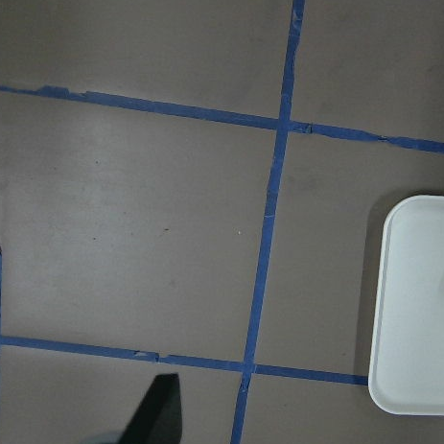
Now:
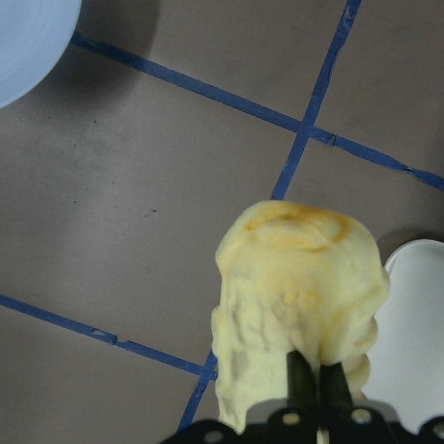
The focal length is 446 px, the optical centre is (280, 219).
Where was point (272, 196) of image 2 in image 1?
[268, 190]
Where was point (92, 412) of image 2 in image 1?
hidden
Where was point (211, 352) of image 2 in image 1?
[246, 346]
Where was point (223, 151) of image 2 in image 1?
[216, 161]
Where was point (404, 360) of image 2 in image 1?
[422, 311]
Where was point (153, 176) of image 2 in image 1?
[159, 199]
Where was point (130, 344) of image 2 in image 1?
[172, 358]
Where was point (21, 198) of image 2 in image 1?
[45, 247]
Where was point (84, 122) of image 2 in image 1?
[87, 165]
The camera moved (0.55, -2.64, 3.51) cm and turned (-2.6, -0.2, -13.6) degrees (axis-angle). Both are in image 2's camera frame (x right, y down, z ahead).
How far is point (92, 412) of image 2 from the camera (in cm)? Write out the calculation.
Match in image 1: hidden, so can't triangulate
Depth ≈ 41.9 cm
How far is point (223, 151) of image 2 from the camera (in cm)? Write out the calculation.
Match in image 1: (216, 161)
Lens distortion: small
Corrected for the turn = (216, 161) rotated by (2.6, 0.2, 13.6) degrees = (235, 127)
Parallax in y = 127 - 151 = -24 px
Pixels from centre = 127 - 219 = -92 px
Depth = (focal length · move down - pixels from centre · move ahead) / parallax = (446 · (-2.64) - (-92) · 3.51) / (-24) = (-1177.44 - (-322.92)) / (-24) = -854.52 / (-24) = 35.6 cm
